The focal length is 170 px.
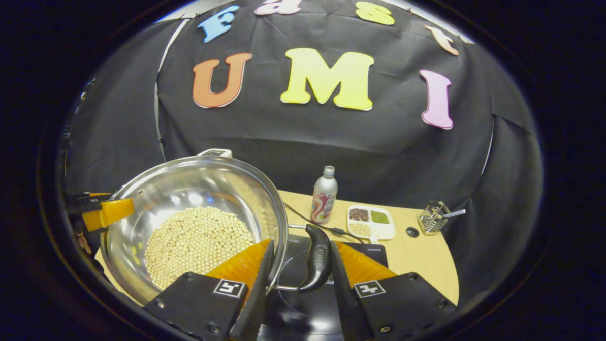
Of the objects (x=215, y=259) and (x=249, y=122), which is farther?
(x=249, y=122)

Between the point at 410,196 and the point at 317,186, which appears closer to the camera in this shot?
the point at 317,186

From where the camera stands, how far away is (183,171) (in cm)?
21.2

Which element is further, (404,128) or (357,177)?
(357,177)

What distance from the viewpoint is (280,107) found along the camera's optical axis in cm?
60.4

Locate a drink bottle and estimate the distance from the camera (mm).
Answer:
(323,195), 428 mm

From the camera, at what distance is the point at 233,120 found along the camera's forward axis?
24.32 inches

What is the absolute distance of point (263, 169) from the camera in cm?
71.9

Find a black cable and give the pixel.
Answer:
[338, 231]

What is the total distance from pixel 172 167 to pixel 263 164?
507 mm

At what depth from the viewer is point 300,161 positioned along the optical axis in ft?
2.254

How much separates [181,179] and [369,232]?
0.492 meters

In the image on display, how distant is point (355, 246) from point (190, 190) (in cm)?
37.9

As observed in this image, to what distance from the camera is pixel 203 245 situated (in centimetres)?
17.0

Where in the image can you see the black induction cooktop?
(303, 308)

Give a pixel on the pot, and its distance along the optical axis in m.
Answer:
[196,190], 0.222 m

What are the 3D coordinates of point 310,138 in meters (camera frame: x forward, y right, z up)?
(0.643, 0.029, 0.143)

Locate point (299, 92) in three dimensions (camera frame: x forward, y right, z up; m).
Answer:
(0.578, -0.010, 0.353)

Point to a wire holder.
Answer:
[433, 217]

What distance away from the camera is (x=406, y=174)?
62.0cm

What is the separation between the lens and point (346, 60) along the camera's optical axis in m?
0.491

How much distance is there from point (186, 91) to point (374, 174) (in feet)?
3.174
